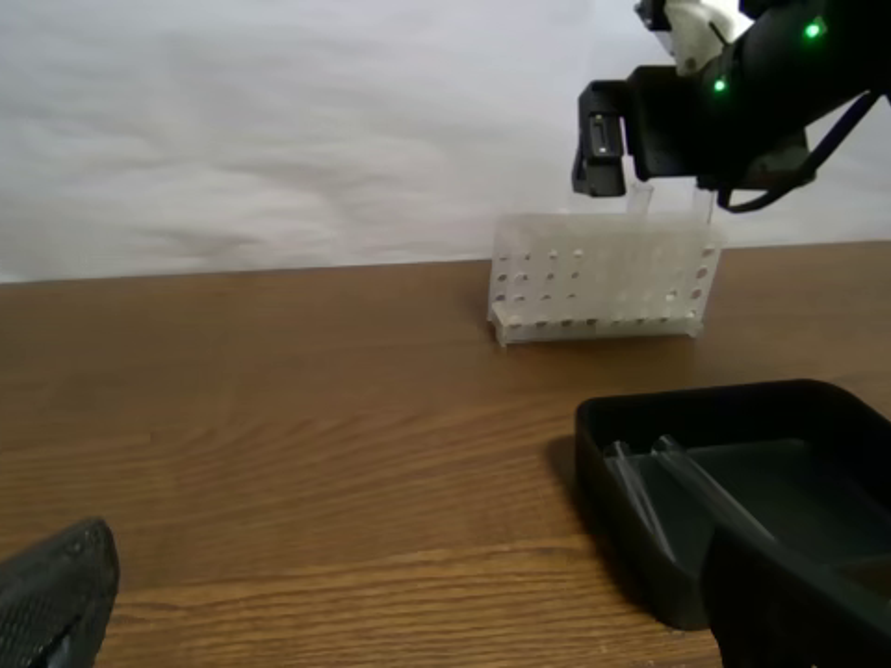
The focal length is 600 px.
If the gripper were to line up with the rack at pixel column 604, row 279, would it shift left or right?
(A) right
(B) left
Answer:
A
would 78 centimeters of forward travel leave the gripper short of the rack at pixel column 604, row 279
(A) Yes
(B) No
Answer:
B
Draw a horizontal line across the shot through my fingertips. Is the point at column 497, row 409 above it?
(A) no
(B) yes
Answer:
B
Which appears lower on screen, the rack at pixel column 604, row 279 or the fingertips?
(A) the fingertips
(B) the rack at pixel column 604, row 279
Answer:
A
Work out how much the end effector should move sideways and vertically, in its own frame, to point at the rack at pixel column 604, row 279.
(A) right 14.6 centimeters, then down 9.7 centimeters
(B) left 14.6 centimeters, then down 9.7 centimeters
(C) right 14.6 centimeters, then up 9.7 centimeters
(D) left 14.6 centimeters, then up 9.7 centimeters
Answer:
A
